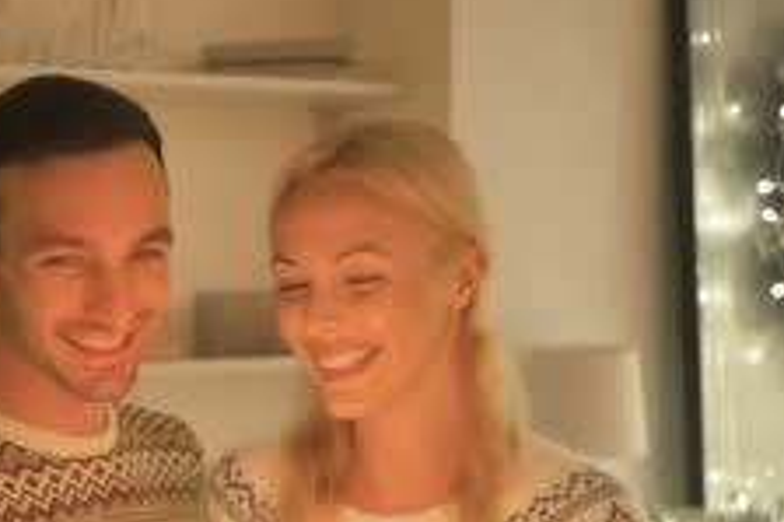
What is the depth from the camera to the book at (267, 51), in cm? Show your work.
Opposite edges: (199, 55), (355, 52)
Real span across the view ≈ 29.5 cm
Apparent span = √((355 - 199)² + (55 - 52)²) = 156 px
Focal length ≈ 1530 px
Distance from the camera = focal length × real span / apparent span = 1530 × 29.5 / 156 = 289.3 cm
